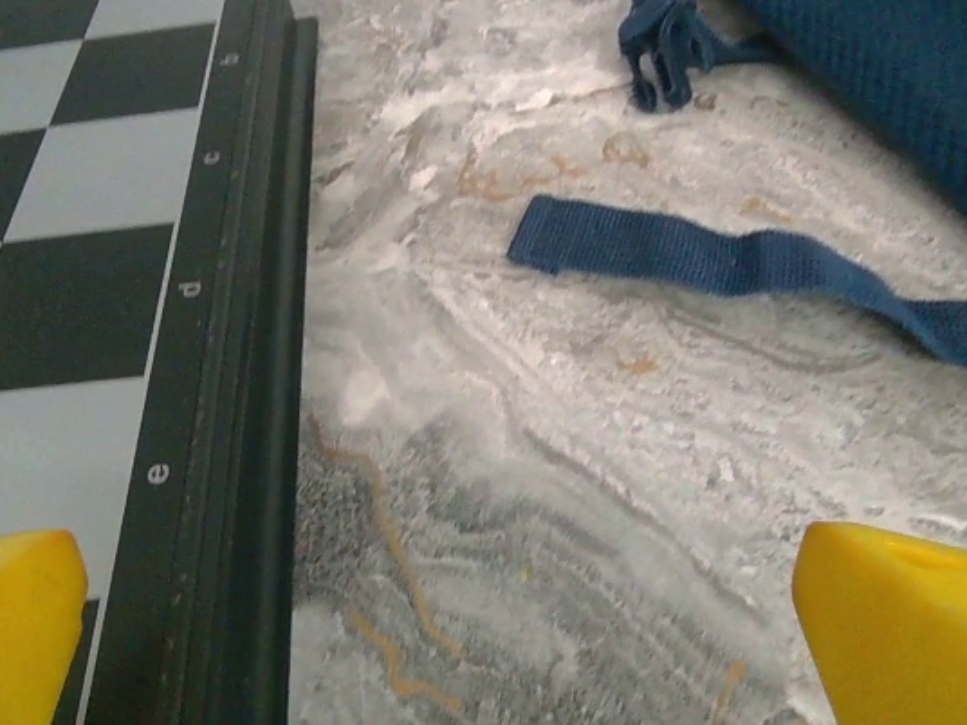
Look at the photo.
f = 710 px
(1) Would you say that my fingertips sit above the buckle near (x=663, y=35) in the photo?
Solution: No.
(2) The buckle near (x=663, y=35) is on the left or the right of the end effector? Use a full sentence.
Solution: In the photo, the buckle near (x=663, y=35) is found to the right of the gripper.
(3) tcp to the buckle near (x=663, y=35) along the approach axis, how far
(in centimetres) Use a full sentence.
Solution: The remaining forward travel before the fingers are even with the buckle near (x=663, y=35) is 16.0 centimetres.
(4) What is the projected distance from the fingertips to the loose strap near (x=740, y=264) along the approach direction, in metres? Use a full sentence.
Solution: To be level with the loose strap near (x=740, y=264), the gripper must still advance 0.094 metres.
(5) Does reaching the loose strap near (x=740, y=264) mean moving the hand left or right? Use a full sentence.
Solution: To bring the tool in line with the loose strap near (x=740, y=264), nudge it right.
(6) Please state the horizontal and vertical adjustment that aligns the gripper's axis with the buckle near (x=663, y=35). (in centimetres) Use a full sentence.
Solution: To line the gripper up with the buckle near (x=663, y=35) in its own frame, it should move 6.9 centimetres to the right and 5.3 centimetres up.
